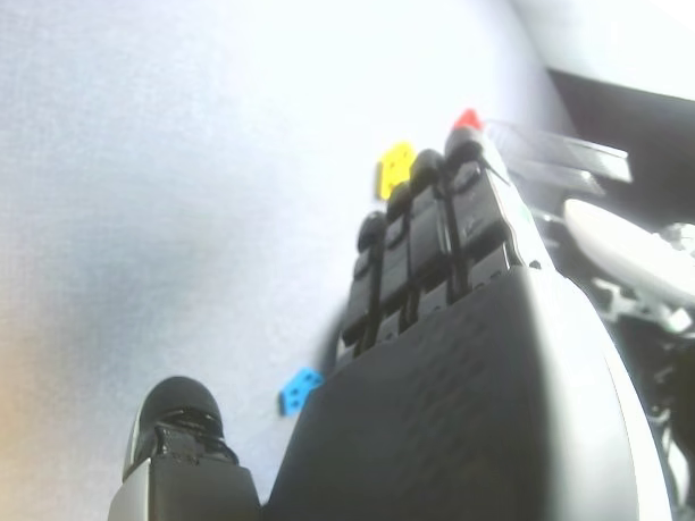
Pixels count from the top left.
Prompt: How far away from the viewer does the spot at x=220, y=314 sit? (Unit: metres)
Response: Approximately 0.284 metres.

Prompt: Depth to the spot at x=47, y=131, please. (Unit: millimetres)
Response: It's about 199 millimetres away.

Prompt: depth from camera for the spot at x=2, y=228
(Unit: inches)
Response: Its depth is about 7.7 inches.

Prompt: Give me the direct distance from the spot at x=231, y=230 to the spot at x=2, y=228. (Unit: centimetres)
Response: approx 11.9 centimetres

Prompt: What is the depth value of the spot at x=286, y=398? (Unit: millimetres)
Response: The camera is 361 millimetres from the spot at x=286, y=398.

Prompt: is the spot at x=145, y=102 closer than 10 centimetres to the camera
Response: no

